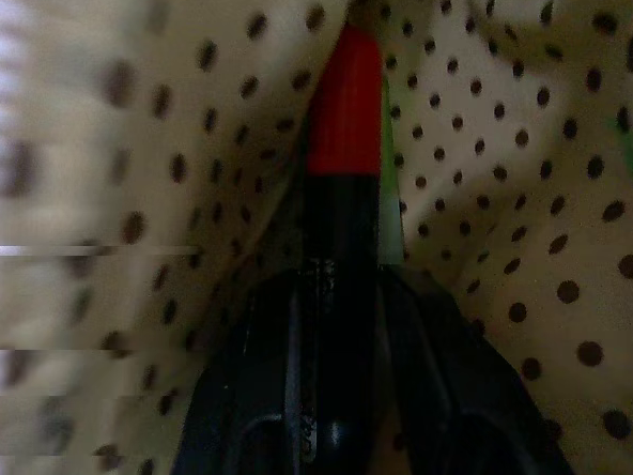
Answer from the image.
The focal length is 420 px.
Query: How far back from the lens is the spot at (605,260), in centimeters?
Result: 7.5 cm from the camera.
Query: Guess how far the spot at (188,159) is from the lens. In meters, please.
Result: Close to 0.065 m.
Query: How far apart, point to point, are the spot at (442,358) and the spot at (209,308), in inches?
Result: About 1.8 in.
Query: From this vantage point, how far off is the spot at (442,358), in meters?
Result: Roughly 0.067 m.
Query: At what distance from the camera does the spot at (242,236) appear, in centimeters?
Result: 9.4 cm or so.
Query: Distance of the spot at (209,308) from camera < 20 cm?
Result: yes
